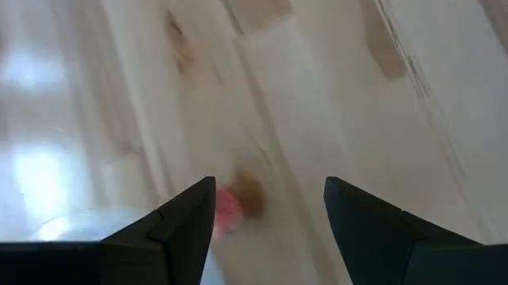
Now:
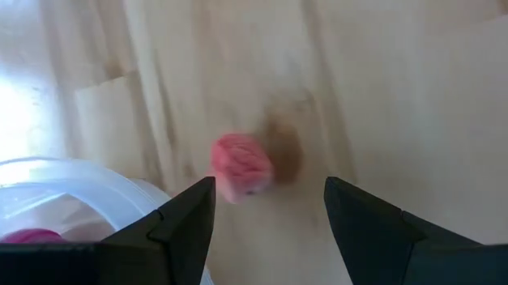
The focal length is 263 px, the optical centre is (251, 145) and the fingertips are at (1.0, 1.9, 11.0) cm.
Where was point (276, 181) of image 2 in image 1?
[248, 219]
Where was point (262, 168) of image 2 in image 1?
[236, 212]
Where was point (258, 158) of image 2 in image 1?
[232, 204]
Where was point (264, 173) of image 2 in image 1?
[238, 215]
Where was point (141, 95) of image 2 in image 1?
[147, 164]
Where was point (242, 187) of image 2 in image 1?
[223, 228]
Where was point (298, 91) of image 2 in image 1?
[255, 150]
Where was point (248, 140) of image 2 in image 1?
[224, 191]
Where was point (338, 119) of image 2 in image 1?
[286, 167]
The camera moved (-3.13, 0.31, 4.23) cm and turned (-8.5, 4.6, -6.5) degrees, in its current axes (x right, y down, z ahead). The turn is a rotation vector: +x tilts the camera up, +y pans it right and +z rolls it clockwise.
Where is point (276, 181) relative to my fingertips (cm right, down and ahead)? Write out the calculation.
Same point in image 1: (248, 219)
Lens distortion: small
Without the rotation = (248, 219) rotated by (8.5, -4.6, 6.5) degrees = (221, 177)
Disparity in x = 221 - 276 = -55 px
Pixels from centre = 221 - 251 = -30 px
Depth = (focal length * move right - pixels from centre * move ahead) / disparity = (263 * (-3.13) - (-30) * 4.23) / (-55) = (-823.19 - (-126.9)) / (-55) = -696.29 / (-55) = 12.7 cm
Right of the camera = (x - centre x) * depth / focal length = (276 - 251) * 12.7 / 263 = 1.2 cm
Down from the camera = (y - centre y) * depth / focal length = (181 - 145) * 12.7 / 263 = 1.7 cm
From the fingertips = (right, down, depth) - fingertips = (1.2, 1.7, 12.7) - (1.0, 1.9, 11.0) = (0.2, -0.2, 1.7) cm
Would the fingertips close on that exact spot? no
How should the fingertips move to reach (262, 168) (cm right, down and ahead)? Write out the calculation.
Same point in image 1: (236, 212)
Lens distortion: small
Without the rotation = (236, 212) rotated by (8.5, -4.6, 6.5) degrees = (210, 169)
Disparity in x = 210 - 262 = -52 px
Pixels from centre = 210 - 251 = -41 px
Depth = (focal length * move right - pixels from centre * move ahead) / disparity = (263 * (-3.13) - (-41) * 4.23) / (-52) = (-823.19 - (-173.43)) / (-52) = -649.76 / (-52) = 12.5 cm
Right of the camera = (x - centre x) * depth / focal length = (262 - 251) * 12.5 / 263 = 0.5 cm
Down from the camera = (y - centre y) * depth / focal length = (168 - 145) * 12.5 / 263 = 1.1 cm
From the fingertips = (right, down, depth) - fingertips = (0.5, 1.1, 12.5) - (1.0, 1.9, 11.0) = (-0.5, -0.8, 1.5) cm
Would the fingertips close on that exact spot? no
